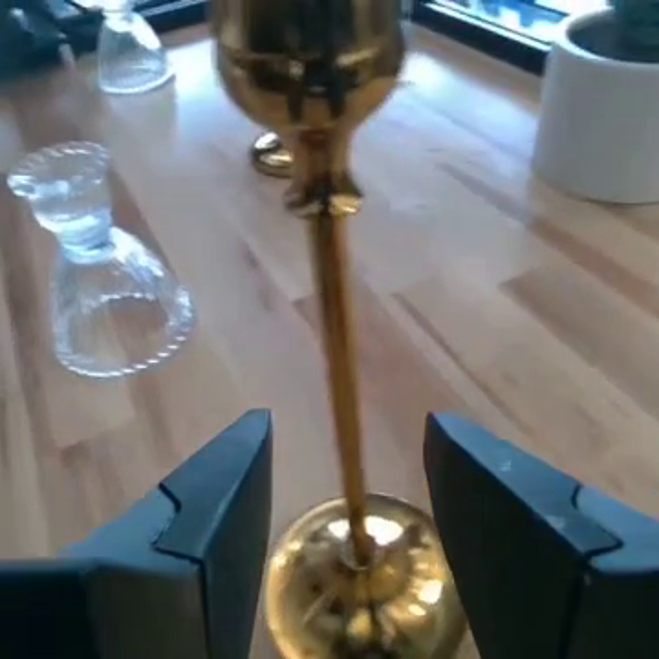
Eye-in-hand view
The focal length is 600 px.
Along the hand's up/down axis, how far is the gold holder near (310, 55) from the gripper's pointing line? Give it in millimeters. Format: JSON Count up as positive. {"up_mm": 61}
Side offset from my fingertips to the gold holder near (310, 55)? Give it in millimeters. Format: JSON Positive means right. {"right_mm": -10}
